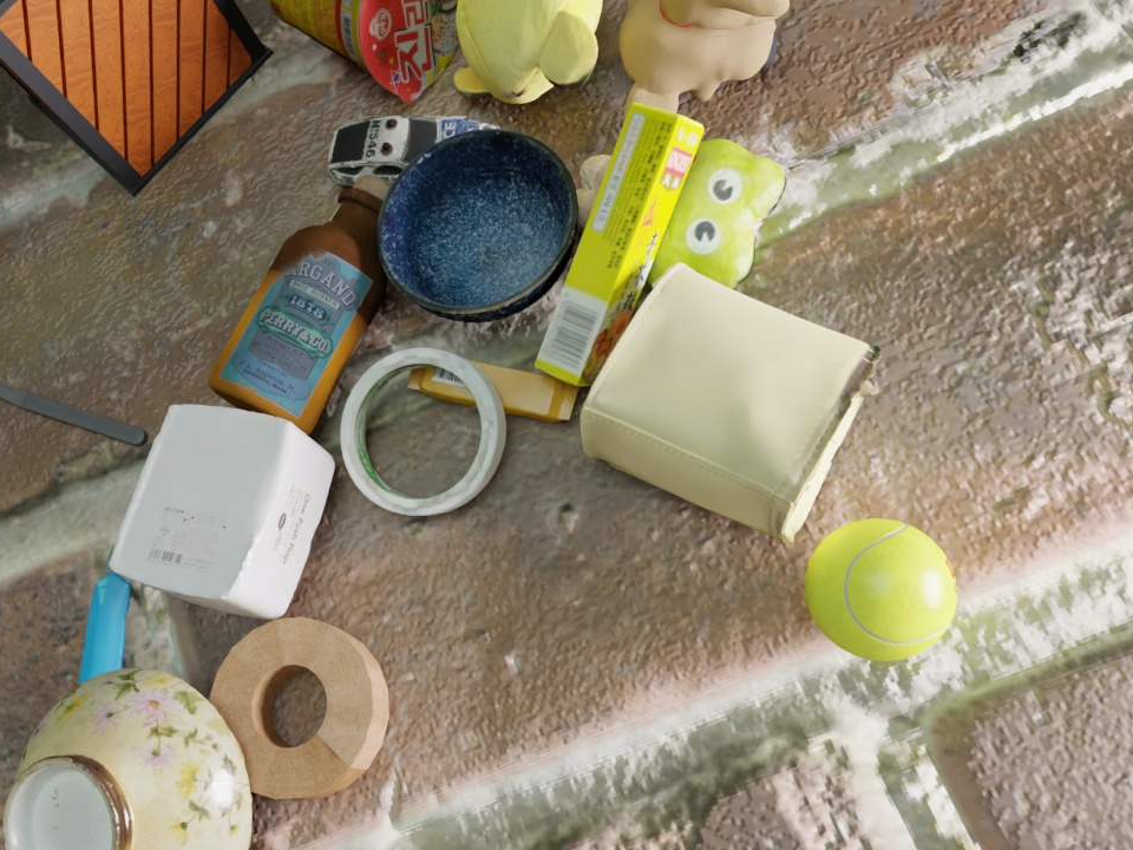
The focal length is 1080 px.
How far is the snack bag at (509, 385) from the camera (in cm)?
61.4
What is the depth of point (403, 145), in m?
0.650
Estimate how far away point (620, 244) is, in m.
0.560
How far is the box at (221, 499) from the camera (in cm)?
62.5
